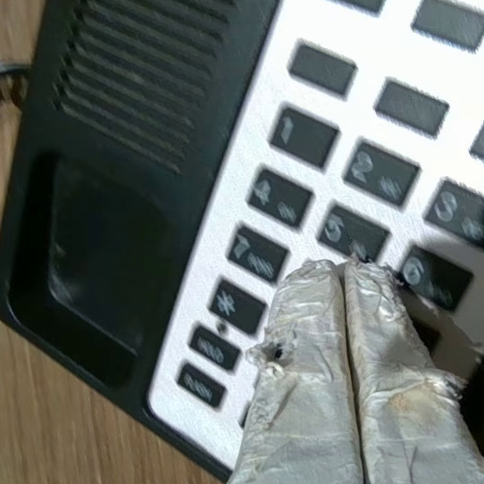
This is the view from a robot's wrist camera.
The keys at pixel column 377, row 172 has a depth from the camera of 12 cm.
